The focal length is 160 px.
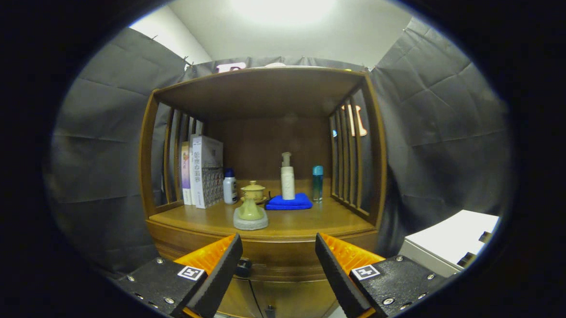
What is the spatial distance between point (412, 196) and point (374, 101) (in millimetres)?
873

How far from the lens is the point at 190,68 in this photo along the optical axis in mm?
1153

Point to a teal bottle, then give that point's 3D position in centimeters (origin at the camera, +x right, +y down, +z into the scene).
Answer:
(318, 182), at (14.3, 10.6, 61.1)

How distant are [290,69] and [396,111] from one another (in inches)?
39.07

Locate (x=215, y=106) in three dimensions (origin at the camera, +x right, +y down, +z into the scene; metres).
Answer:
(-0.233, -0.213, 0.485)

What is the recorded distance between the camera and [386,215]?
0.871 metres

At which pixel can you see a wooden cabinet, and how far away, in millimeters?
(265, 133), 737 millimeters

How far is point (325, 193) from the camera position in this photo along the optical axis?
2.218 ft

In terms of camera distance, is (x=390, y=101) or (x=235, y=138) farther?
(x=390, y=101)

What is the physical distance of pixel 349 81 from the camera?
33.5 centimetres

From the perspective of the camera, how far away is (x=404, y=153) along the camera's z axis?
2.699 feet

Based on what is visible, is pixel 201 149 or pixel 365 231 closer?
pixel 365 231

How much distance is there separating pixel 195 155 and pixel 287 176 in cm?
36.3

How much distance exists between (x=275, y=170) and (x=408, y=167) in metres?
0.854

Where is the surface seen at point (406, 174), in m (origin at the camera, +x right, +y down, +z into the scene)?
(0.812, 0.097, 0.795)

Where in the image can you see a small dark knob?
[243, 267]

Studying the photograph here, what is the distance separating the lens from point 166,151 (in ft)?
1.314

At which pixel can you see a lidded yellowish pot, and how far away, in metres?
(254, 190), 0.561 metres

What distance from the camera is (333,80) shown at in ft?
1.137

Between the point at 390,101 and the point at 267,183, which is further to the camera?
the point at 390,101

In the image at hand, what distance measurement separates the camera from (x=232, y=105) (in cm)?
49.8

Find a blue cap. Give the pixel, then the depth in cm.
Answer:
(229, 173), 58.7 cm

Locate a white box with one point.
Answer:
(448, 241)
